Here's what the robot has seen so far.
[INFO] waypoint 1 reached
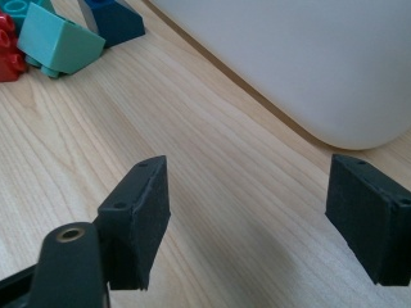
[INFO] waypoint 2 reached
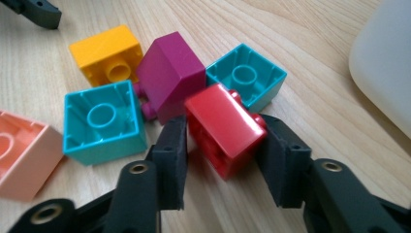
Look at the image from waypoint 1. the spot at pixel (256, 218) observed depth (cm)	13.0
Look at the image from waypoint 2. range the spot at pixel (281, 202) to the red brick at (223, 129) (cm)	3.2
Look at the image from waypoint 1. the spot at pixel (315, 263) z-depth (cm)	11.8
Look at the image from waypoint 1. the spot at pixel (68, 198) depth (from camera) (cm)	13.7
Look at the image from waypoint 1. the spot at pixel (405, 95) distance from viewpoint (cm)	11.4
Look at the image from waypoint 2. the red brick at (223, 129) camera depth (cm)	7.5
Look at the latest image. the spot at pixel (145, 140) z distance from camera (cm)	10.2
